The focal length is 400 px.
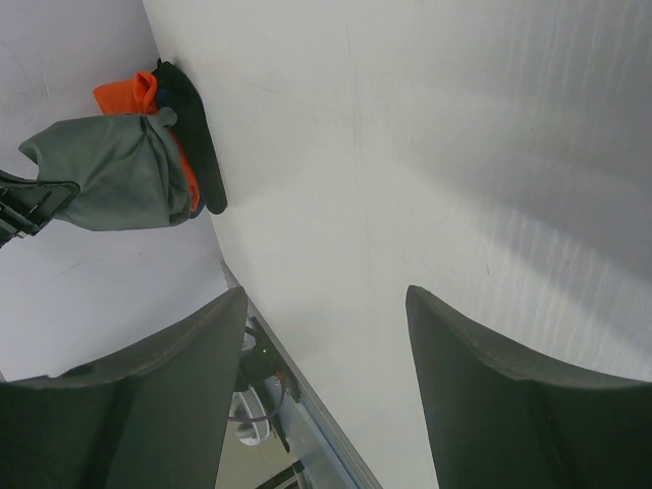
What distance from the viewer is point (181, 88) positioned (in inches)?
21.15

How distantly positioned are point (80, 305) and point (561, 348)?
0.93 metres

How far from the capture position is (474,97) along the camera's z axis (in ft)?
0.51

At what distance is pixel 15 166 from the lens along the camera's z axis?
0.68 metres

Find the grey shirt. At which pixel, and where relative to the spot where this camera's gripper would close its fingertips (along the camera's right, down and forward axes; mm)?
(113, 173), offset (-298, -124, 404)

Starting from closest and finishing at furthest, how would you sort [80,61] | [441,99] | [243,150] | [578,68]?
1. [578,68]
2. [441,99]
3. [243,150]
4. [80,61]

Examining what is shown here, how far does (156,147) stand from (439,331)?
21.21 inches

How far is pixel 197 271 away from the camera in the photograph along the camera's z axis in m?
0.96

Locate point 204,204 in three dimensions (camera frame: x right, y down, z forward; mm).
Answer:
(-196, -72, 633)

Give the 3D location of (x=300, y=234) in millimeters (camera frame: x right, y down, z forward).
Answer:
(-26, -14, 387)

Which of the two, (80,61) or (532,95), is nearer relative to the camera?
(532,95)

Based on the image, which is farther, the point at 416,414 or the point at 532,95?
the point at 416,414

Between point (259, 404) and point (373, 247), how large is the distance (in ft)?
3.11

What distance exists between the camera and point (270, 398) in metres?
1.07

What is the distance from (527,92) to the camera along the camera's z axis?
13.5 centimetres

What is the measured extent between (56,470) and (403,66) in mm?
186

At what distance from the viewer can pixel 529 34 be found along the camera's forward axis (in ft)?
0.42

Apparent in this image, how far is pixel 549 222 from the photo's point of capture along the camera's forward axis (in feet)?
0.48
